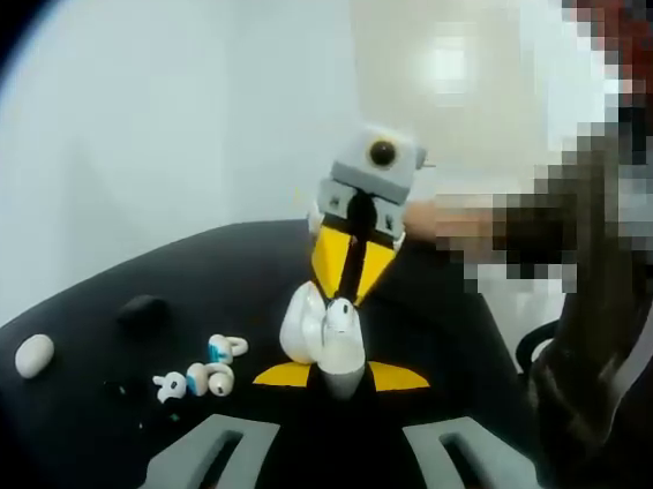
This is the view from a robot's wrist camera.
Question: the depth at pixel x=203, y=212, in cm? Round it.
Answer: 69

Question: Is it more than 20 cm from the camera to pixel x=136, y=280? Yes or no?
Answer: yes

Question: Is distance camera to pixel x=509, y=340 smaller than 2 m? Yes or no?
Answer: yes

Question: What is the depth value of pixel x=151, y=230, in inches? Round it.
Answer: 21

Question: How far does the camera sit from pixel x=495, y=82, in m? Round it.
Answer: 0.46

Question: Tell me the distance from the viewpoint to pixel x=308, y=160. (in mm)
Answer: 691

